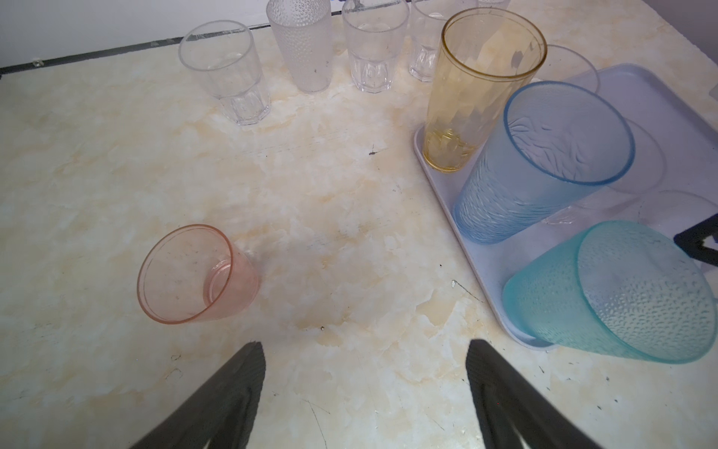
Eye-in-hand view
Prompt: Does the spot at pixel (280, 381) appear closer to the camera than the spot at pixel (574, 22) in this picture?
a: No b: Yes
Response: b

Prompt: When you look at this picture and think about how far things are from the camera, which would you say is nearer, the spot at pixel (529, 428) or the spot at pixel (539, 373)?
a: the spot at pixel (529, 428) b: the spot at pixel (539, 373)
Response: a

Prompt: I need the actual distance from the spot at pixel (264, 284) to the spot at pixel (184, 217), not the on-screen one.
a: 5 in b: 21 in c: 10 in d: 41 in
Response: a

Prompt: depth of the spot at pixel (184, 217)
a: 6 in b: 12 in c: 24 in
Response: b

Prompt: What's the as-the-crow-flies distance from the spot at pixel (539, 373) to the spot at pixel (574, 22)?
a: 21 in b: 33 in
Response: a

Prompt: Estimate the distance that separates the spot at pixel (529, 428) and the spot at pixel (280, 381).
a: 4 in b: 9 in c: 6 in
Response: b

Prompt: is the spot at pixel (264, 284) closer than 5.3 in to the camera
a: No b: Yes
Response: a

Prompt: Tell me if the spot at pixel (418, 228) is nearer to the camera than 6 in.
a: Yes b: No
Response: b

